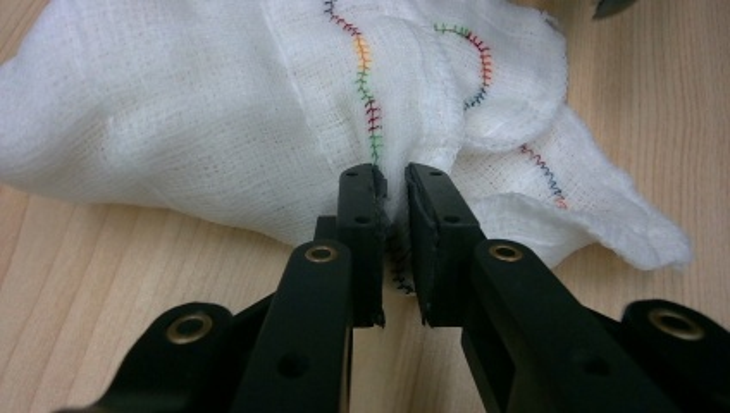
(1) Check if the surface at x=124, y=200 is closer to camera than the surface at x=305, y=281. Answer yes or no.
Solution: no
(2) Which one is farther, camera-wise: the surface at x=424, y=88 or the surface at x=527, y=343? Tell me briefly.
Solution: That would be the surface at x=424, y=88.
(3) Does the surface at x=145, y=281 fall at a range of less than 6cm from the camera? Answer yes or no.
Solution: no
